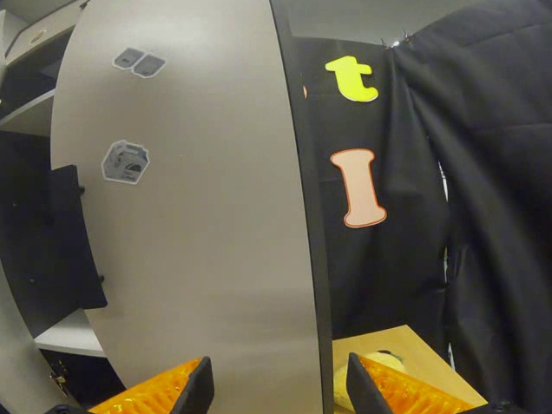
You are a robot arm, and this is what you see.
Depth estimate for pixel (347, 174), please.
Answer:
about 95.0 cm
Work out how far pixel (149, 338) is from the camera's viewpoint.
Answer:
about 24.4 cm
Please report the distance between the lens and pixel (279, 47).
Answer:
about 25.8 cm
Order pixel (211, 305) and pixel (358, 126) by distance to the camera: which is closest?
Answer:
pixel (211, 305)
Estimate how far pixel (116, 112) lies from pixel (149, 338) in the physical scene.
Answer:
about 27.2 cm
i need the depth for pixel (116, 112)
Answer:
about 23.1 cm
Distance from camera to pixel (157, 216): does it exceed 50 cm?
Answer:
no
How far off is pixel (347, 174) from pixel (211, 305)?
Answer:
about 80.3 cm
